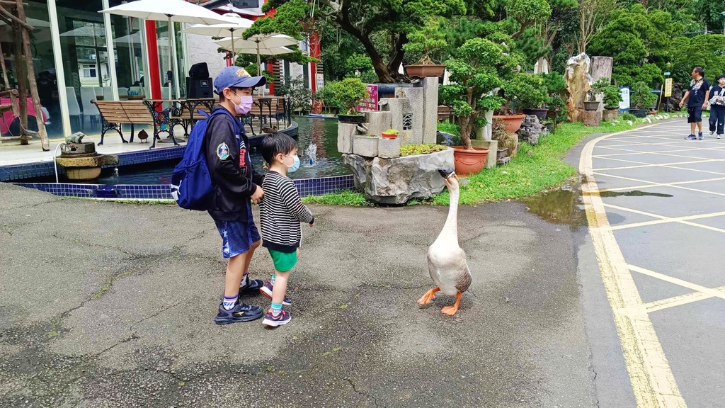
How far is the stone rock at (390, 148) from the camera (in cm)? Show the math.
Opposite edges: (377, 147), (400, 147)
Actual size ≈ 28.3 cm
Size in the image = 400 - 377 = 23 px
Focal length ≈ 510 px
Depth = focal length · actual size / size in the image = 510 · 28.3 / 23 = 627.5 cm
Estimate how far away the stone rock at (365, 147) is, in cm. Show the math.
Opposite edges: (352, 145), (378, 145)
Actual size ≈ 32.9 cm
Size in the image = 378 - 352 = 26 px
Depth = focal length · actual size / size in the image = 510 · 32.9 / 26 = 645.3 cm
